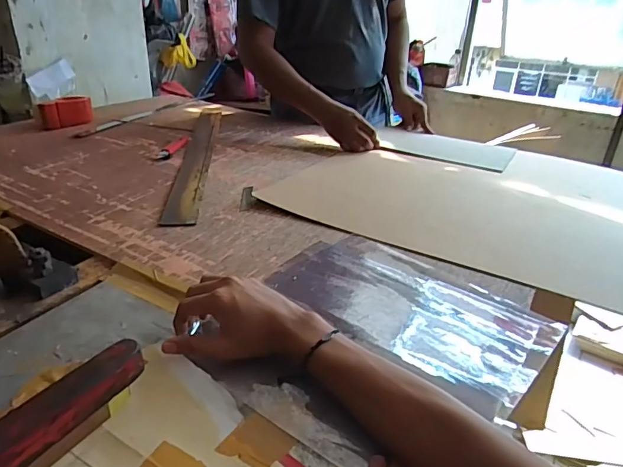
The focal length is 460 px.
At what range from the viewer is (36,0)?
125.5cm

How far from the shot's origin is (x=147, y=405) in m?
0.410

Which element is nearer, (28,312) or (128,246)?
(28,312)

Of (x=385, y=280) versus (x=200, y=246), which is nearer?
(x=385, y=280)

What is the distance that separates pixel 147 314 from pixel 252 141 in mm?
637

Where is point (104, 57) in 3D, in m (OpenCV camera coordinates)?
(-0.662, -0.563, 1.457)

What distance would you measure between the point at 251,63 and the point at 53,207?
2.041 feet

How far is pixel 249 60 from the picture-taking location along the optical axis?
1143mm

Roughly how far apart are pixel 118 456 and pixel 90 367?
0.256ft

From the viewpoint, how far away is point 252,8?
1068mm

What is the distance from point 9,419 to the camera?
0.310m

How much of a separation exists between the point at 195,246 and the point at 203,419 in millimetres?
290

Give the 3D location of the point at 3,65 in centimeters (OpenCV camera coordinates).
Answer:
(-82.9, -45.2, 122.8)

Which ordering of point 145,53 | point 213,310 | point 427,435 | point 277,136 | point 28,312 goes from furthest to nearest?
point 145,53
point 277,136
point 28,312
point 213,310
point 427,435

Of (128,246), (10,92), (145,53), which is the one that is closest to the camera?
(128,246)

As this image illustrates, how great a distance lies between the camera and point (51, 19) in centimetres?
130.6

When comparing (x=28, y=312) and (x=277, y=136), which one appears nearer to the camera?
(x=28, y=312)

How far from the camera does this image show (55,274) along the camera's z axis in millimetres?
566

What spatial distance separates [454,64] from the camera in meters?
2.332

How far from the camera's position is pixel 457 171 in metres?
0.954

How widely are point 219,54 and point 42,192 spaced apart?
4.247 ft

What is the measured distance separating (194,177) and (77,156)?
277mm

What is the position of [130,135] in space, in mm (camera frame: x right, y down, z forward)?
(-416, -226, 1052)
